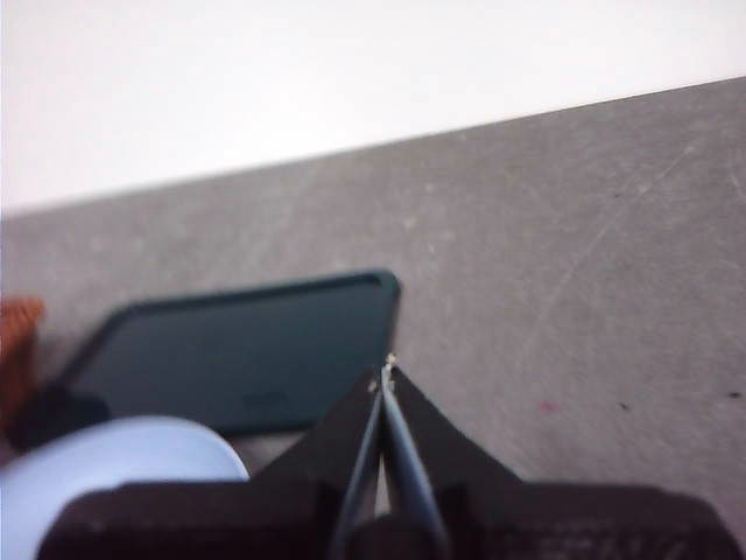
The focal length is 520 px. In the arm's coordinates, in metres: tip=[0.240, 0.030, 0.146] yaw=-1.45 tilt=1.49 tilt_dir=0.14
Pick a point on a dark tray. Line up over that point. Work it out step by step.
Dark tray: at (245, 349)
Spot straight below the gripper: below the image
Gap right in the image ≈ -0.126 m
Gap up in the image ≈ 0.226 m
Image right, in the arm's axes = (cos(yaw), sin(yaw)) = (cos(-1.45), sin(-1.45)) = (0.121, -0.993)
Image up, in the arm's axes = (-sin(yaw), cos(yaw)) = (0.993, 0.121)
Move = gap right · image right + gap up · image up = -0.126 · (0.121, -0.993) + 0.226 · (0.993, 0.121) = (0.209, 0.152) m
New position = tip + move = (0.240, 0.030) + (0.209, 0.152) = (0.449, 0.182) m
Length of the move = √(0.209² + 0.152²) = 0.258 m
Lined up before the move (within 0.02 m)? 0.258 ≥ 0.02, so no
